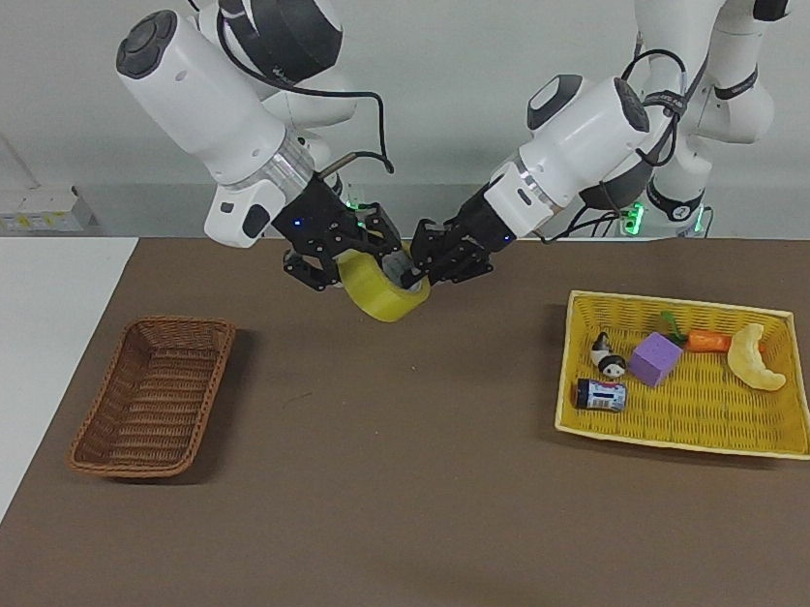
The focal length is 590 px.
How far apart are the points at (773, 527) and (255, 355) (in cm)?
89.9
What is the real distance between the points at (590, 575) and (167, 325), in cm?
81.8
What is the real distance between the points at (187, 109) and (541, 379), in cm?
69.5
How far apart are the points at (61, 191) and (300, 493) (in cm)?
159.3
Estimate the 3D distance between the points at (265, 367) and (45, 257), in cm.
56.5
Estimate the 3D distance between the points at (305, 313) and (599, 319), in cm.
55.4
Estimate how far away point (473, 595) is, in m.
0.821
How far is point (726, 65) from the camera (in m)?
1.019
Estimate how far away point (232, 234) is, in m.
0.571
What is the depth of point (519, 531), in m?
0.883
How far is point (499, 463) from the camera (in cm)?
94.8
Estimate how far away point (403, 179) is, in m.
1.897
